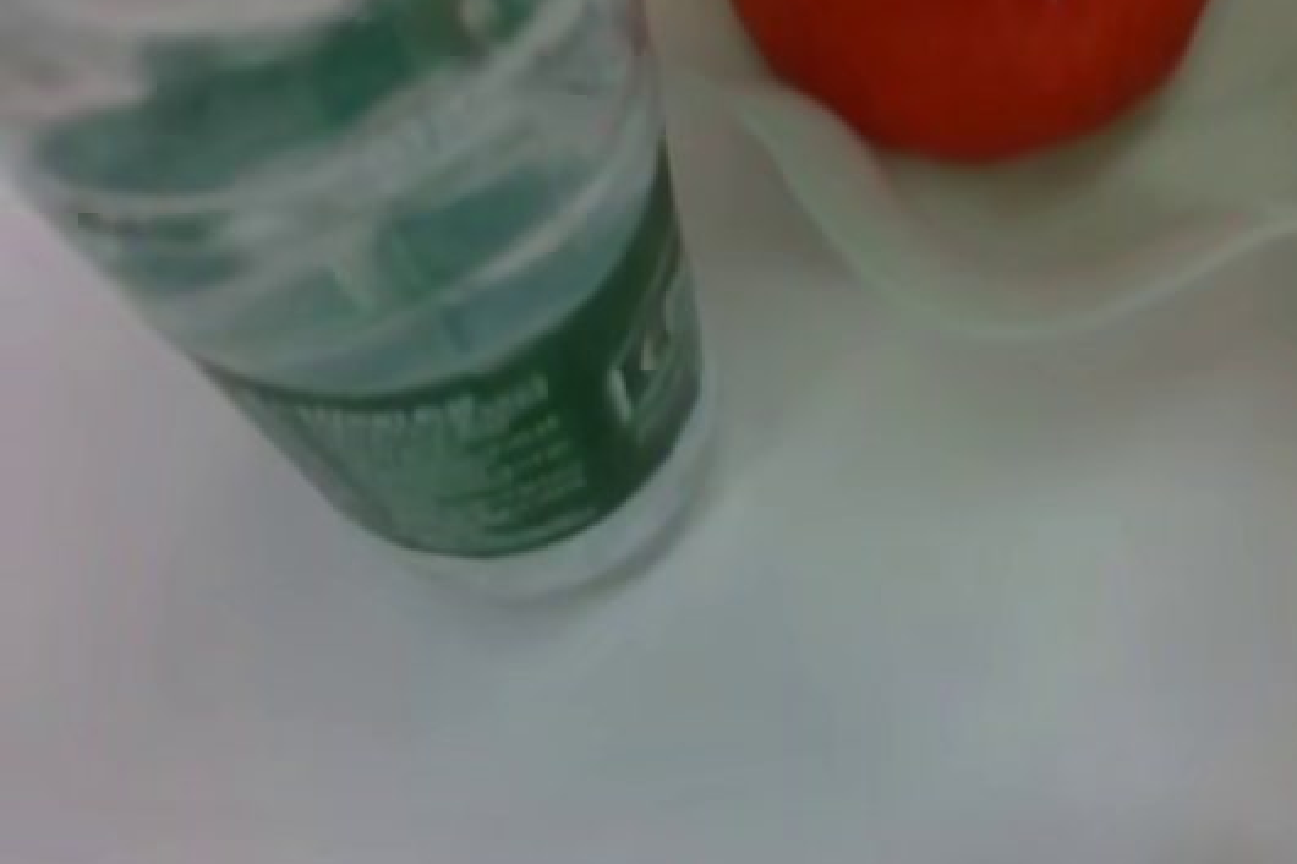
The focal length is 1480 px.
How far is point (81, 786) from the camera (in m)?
0.22
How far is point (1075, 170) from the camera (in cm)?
24.4
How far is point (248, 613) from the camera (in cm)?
22.5
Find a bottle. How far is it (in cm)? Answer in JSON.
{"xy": [351, 133], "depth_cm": 11.8}
